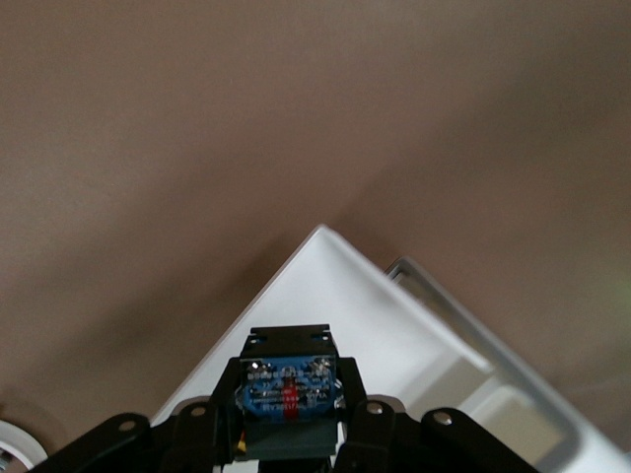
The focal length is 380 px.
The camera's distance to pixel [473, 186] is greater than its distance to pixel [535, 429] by nine inches.
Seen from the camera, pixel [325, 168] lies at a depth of sixteen inches.
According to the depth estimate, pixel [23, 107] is fourteen inches from the camera.
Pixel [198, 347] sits eighteen inches from the camera.
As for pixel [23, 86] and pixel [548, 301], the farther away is pixel [548, 301].
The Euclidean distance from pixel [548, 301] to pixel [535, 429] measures thirteen inches.
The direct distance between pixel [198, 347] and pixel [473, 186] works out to fifteen inches.
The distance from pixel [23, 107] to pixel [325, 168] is twelve inches.
